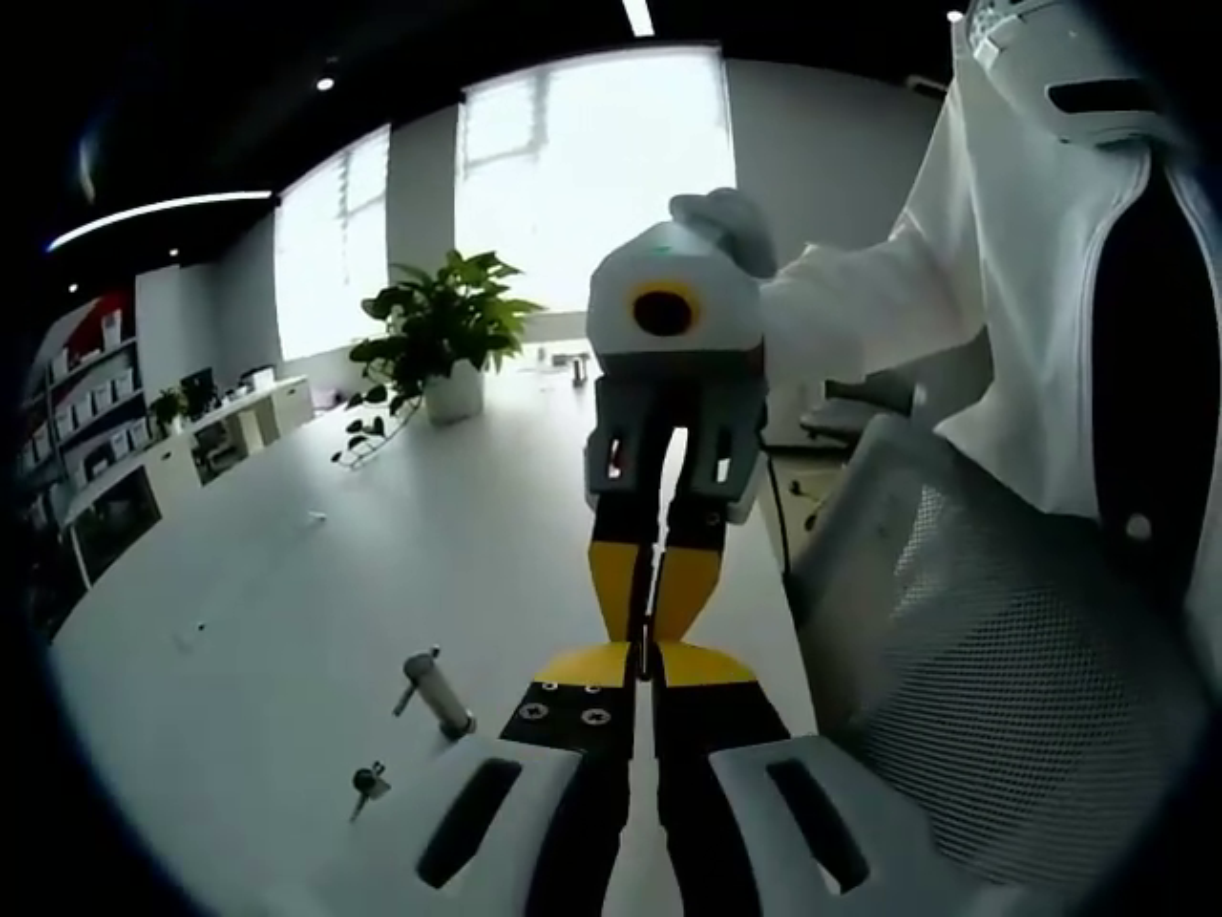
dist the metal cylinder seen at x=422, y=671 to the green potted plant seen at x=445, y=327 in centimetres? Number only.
70.5

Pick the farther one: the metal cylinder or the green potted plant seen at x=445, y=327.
green potted plant

